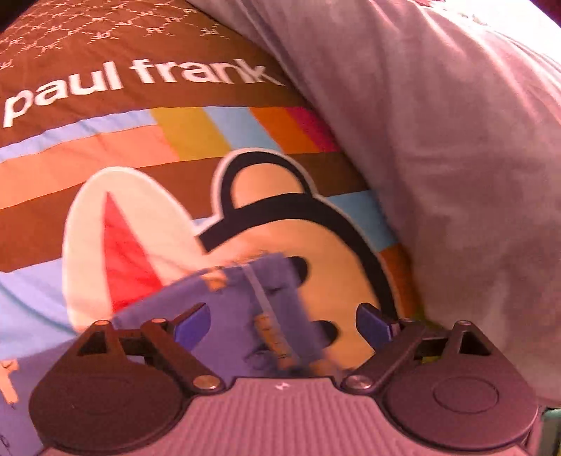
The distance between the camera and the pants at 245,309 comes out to 8.1 inches.
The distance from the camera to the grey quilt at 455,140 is 6.6 inches.
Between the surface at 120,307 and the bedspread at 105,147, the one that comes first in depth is the surface at 120,307.
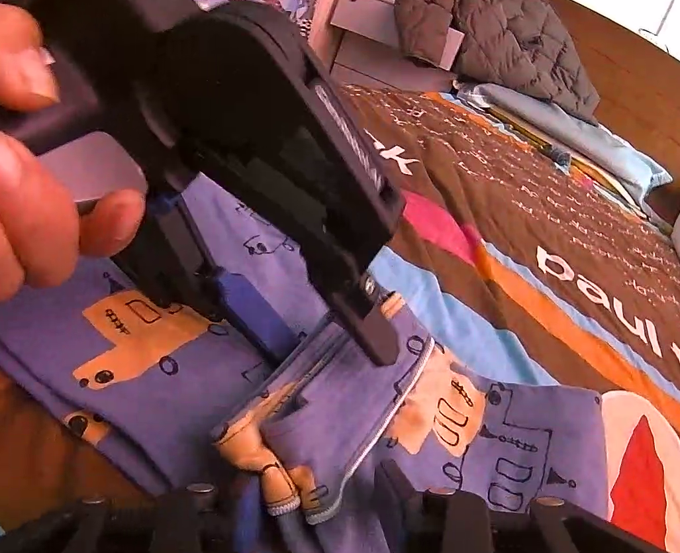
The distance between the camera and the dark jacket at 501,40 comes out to 48.7 inches.
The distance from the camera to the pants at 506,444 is 8.0 inches.
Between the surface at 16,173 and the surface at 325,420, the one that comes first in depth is the surface at 16,173.
